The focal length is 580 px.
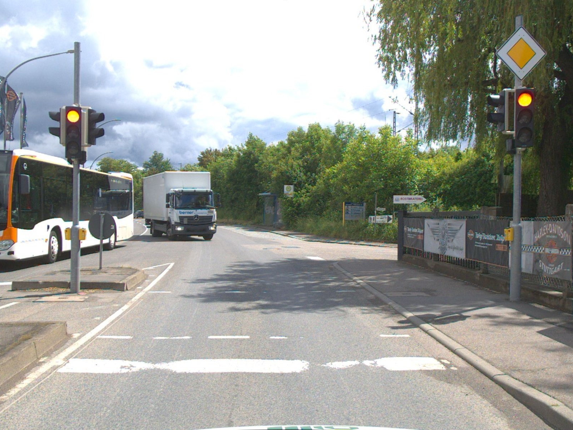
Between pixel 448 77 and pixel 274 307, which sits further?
pixel 448 77

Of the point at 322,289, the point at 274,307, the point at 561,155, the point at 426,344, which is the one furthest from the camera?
the point at 561,155

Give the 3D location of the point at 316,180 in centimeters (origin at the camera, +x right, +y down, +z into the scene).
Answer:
(242, -263, 4670)

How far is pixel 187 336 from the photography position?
22.9 ft

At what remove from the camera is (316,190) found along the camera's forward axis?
43.3m

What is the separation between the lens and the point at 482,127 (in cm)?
1858

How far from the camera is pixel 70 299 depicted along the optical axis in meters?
9.64

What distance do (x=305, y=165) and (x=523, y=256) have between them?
3807 cm

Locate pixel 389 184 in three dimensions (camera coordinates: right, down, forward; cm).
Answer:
(634, -182, 3557)

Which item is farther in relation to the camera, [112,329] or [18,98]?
[18,98]

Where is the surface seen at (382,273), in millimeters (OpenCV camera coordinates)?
(2226, 1292, 13481)

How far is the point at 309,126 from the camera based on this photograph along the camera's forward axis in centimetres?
5194

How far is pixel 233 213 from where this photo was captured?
70.0 metres

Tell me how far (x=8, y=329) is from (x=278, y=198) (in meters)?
41.1

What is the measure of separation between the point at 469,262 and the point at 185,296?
6.68 metres

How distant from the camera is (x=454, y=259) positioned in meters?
12.9

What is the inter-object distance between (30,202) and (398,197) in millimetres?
22677

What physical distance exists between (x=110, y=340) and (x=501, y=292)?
6597 mm

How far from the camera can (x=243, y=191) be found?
6238cm

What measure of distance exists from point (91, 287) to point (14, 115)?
25.6 meters

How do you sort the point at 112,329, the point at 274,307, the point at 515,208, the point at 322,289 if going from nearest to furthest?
1. the point at 112,329
2. the point at 274,307
3. the point at 322,289
4. the point at 515,208

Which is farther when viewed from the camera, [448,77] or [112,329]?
[448,77]

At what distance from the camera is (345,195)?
38.3m
